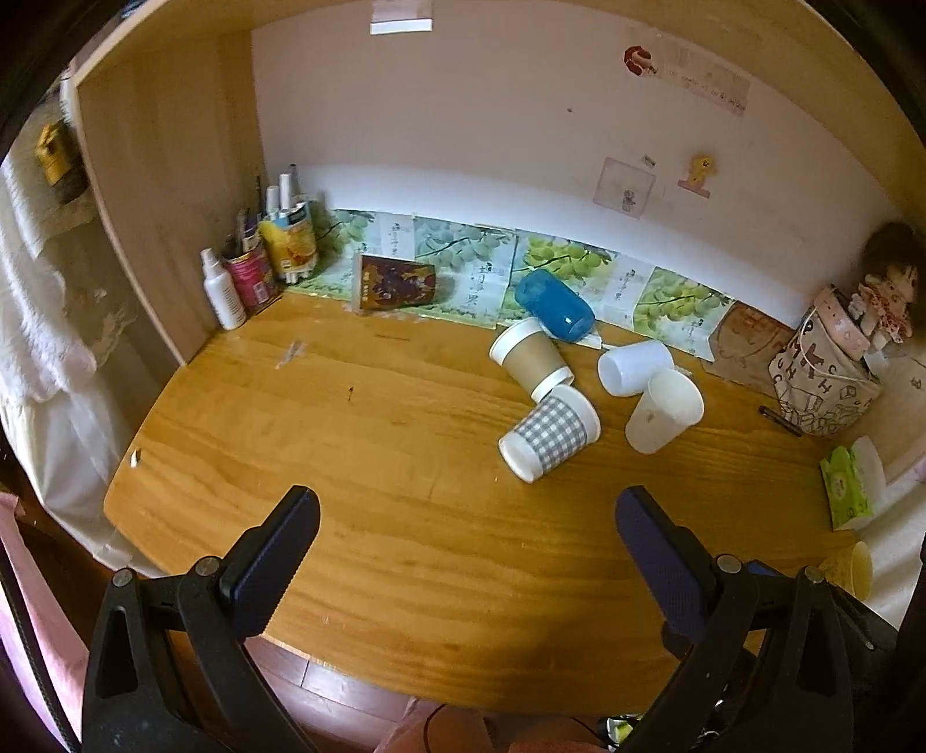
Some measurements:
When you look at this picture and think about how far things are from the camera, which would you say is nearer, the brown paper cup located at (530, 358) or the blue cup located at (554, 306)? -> That's the brown paper cup.
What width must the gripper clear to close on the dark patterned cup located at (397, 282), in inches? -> 2.8 in wide.
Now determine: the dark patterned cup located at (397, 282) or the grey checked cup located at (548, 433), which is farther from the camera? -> The farther one is the dark patterned cup.
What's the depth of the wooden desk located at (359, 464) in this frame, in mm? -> It's roughly 353 mm from the lens.
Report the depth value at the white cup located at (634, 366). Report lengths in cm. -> About 39.5 cm from the camera.
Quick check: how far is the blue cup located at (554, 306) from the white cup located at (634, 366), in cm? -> roughly 13.3 cm
